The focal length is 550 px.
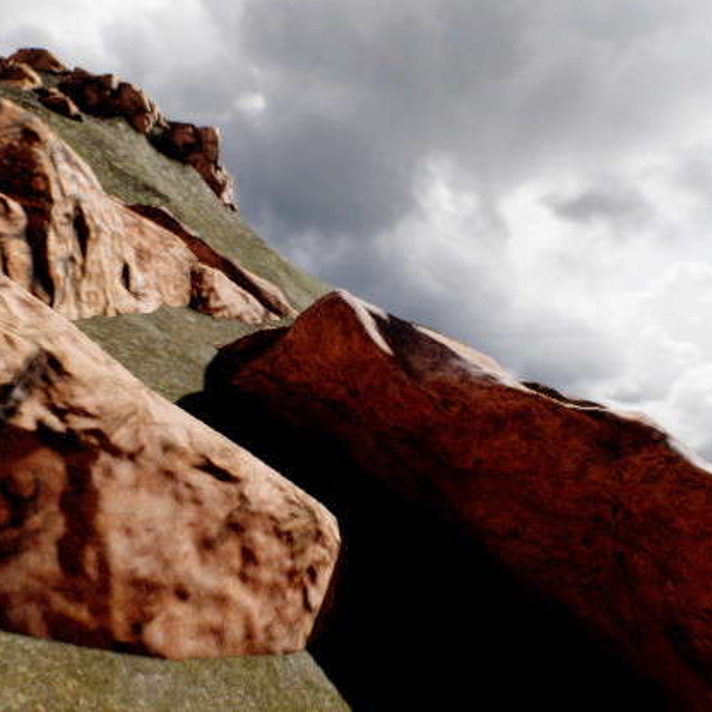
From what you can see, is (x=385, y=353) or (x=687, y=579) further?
(x=385, y=353)

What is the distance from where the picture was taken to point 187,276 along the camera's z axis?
30.5 metres

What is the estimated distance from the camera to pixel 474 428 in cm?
1747

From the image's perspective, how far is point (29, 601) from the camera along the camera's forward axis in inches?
307

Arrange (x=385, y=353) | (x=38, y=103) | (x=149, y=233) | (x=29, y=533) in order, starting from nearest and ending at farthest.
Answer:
(x=29, y=533) < (x=385, y=353) < (x=149, y=233) < (x=38, y=103)

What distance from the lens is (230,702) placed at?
850cm

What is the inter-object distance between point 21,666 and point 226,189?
7541 centimetres

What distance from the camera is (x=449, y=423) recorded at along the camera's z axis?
17.8 m

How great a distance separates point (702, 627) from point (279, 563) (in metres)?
11.3

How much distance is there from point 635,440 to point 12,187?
20991 mm

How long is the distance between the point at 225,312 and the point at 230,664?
79.3 feet

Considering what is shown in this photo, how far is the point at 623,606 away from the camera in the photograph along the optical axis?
16108 millimetres

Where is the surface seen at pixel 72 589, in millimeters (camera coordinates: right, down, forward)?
(-4444, 3654, 8186)

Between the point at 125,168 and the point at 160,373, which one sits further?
the point at 125,168

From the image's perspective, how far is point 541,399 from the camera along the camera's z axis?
1637 cm

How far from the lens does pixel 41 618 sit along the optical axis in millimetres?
7815

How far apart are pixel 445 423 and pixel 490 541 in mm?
4148

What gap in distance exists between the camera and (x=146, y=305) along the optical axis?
25.5 metres

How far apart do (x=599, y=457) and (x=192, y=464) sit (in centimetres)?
1148

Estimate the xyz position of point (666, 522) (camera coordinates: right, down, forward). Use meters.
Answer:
(8.10, 4.40, 14.83)

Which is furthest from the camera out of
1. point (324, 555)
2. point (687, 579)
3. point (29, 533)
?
point (687, 579)

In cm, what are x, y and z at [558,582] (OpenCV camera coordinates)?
(623, 705, 1723)

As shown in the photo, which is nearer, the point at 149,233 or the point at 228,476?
the point at 228,476
